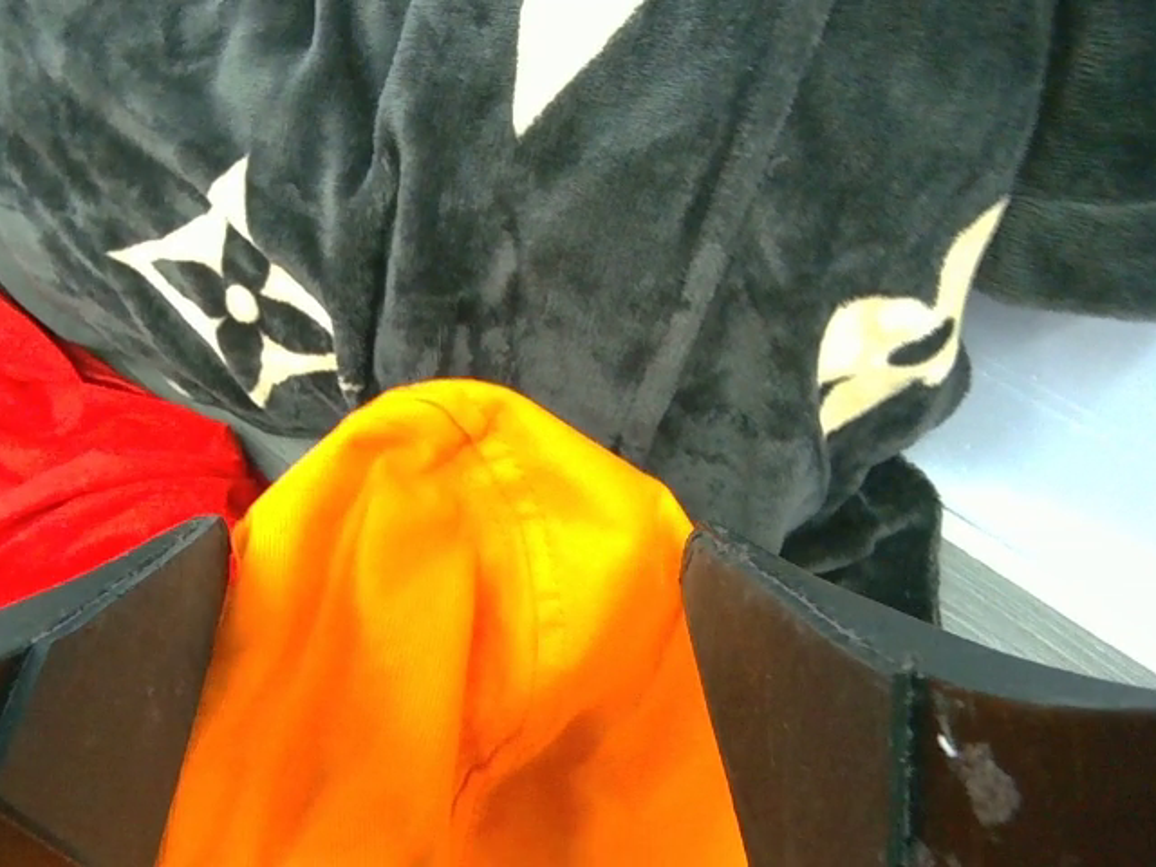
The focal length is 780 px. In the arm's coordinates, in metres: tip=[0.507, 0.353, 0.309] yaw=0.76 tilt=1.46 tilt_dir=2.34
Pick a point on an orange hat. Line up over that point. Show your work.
Orange hat: at (454, 714)
Where the gripper would land: (448, 540)
Error right in the image ~ 0.000 m
Error up in the image ~ -0.030 m
Image right, in the arm's axes = (cos(yaw), sin(yaw)) = (cos(0.76), sin(0.76)) = (0.725, 0.689)
Image up, in the arm's axes = (-sin(yaw), cos(yaw)) = (-0.689, 0.725)
Move = error right * image right + error up * image up = 0.000 * (0.725, 0.689) + (-0.030) * (-0.689, 0.725) = (0.021, -0.022) m
New position = tip + move = (0.507, 0.353) + (0.021, -0.022) = (0.528, 0.331) m
Distance to move = sqrt(0.021**2 + (-0.022)**2) = 0.030 m
Lined up before moving (within 0.02 m)? 0.030 >= 0.02, so no
